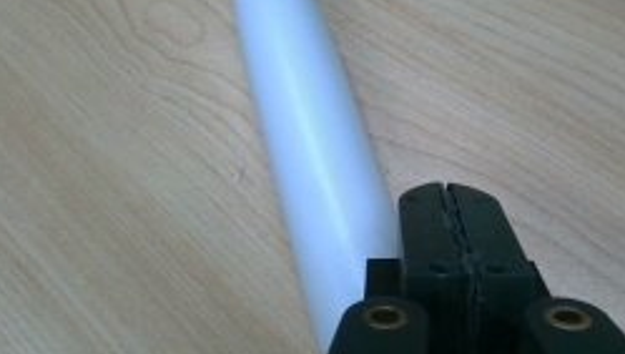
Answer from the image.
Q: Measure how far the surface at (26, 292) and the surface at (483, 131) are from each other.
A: 12.7 cm
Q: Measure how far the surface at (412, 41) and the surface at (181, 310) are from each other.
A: 9.5 cm
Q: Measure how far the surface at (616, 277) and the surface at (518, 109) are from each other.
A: 4.9 cm
